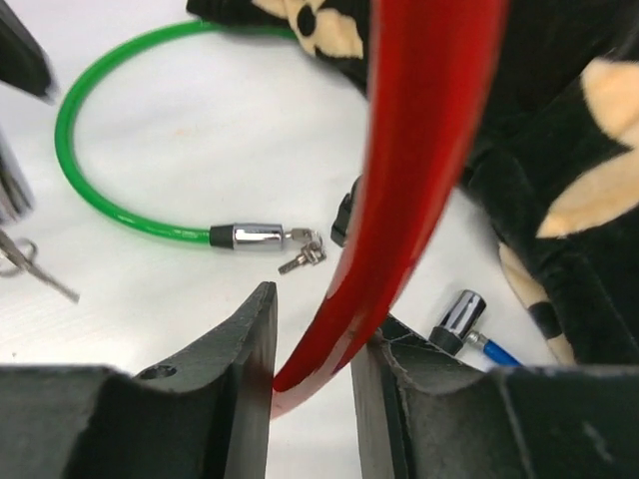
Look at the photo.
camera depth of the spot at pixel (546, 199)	30.3 cm
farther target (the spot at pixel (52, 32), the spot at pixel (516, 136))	the spot at pixel (52, 32)
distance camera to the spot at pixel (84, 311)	32.1 cm
